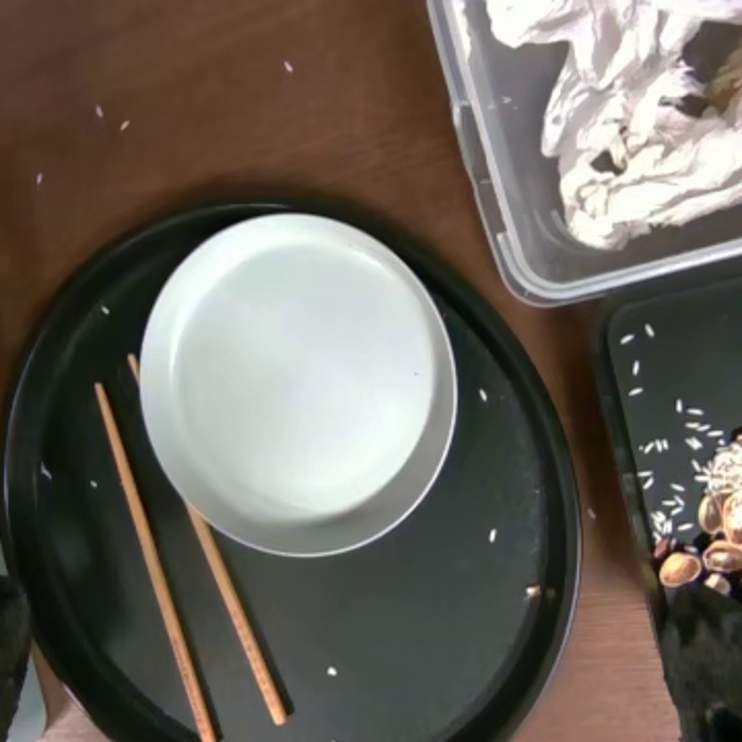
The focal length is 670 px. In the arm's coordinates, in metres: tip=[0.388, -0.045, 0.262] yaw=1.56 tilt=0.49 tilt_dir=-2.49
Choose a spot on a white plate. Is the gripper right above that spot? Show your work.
White plate: at (299, 382)
Going straight down, the gripper lands at: (503, 413)
Error right in the picture ≈ -0.113 m
Error up in the picture ≈ 0.014 m
Picture right, in the arm's axes = (cos(yaw), sin(yaw)) = (cos(1.56), sin(1.56)) = (0.011, 1.000)
Picture up, in the arm's axes = (-sin(yaw), cos(yaw)) = (-1.000, 0.011)
Move = error right × picture right + error up × picture up = -0.113 × (0.011, 1.000) + 0.014 × (-1.000, 0.011) = (-0.015, -0.113) m
Goal = tip + move = (0.388, -0.045) + (-0.015, -0.113) = (0.373, -0.158) m
Length of the move = √((-0.015)² + (-0.113)²) = 0.114 m
Lined up (within 0.02 m)? 0.114 ≥ 0.02, so no
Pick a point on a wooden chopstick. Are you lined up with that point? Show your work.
Wooden chopstick: at (273, 699)
Going straight down, the gripper lands at: (503, 413)
Error right in the picture ≈ -0.132 m
Error up in the picture ≈ -0.178 m
Picture right, in the arm's axes = (cos(yaw), sin(yaw)) = (cos(1.56), sin(1.56)) = (0.011, 1.000)
Picture up, in the arm's axes = (-sin(yaw), cos(yaw)) = (-1.000, 0.011)
Move = error right × picture right + error up × picture up = -0.132 × (0.011, 1.000) + (-0.178) × (-1.000, 0.011) = (0.177, -0.134) m
Goal = tip + move = (0.388, -0.045) + (0.177, -0.134) = (0.565, -0.179) m
Length of the move = √(0.177² + (-0.134)²) = 0.222 m
Lined up (within 0.02 m)? 0.222 ≥ 0.02, so no
